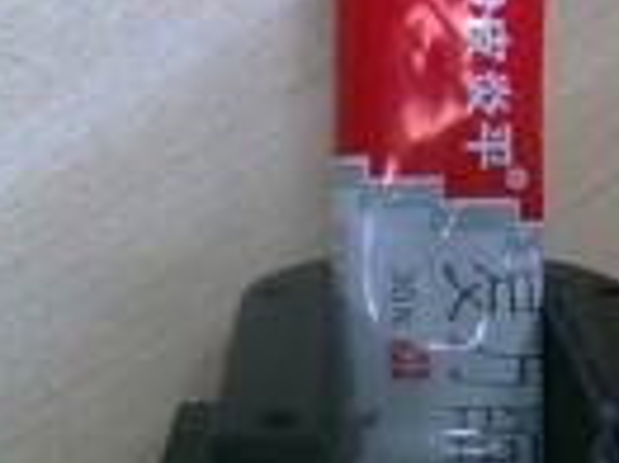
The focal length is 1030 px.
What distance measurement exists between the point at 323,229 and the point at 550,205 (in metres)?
0.03

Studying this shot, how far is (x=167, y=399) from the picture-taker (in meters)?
0.11

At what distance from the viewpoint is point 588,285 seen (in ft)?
0.30

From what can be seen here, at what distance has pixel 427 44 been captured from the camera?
8.5cm

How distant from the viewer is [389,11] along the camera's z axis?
86 mm

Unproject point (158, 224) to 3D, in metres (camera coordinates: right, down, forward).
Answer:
(-0.016, -0.001, 0.109)

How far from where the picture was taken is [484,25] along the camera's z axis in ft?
0.28

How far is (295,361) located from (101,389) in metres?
0.03

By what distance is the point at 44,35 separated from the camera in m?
0.11

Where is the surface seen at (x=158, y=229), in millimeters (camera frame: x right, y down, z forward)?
(-16, 0, 109)

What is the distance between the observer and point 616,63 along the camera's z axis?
0.12 m

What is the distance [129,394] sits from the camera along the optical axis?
0.11 m

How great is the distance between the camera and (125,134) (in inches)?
4.30

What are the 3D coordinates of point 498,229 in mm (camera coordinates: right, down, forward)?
(16, 0, 86)
